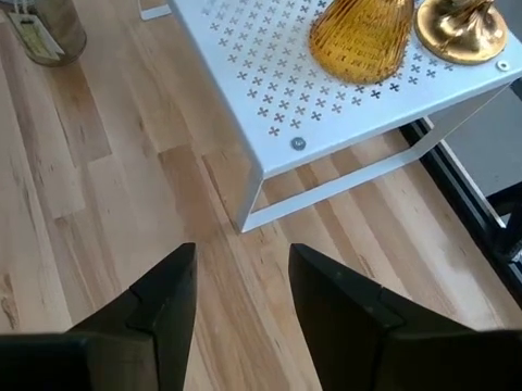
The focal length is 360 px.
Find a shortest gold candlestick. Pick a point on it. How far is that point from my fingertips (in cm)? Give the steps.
Where the fingertips would meet: pixel (250, 258), depth: about 10.9 cm
Shortest gold candlestick: pixel (461, 25), depth: about 25.1 cm
Forward = object depth - fingertip depth = 25.1 - 10.9 = 14.2 cm
Right of the fingertips: about 16.5 cm
Down from the fingertips: about -14.2 cm
Distance = sqrt(forward^2 + right^2 + down^2) = sqrt(14.2^2 + 16.5^2 + (-14.2)^2) = 26.0 cm
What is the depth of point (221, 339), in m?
0.33
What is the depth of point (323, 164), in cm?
39.8
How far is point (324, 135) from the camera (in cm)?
23.1
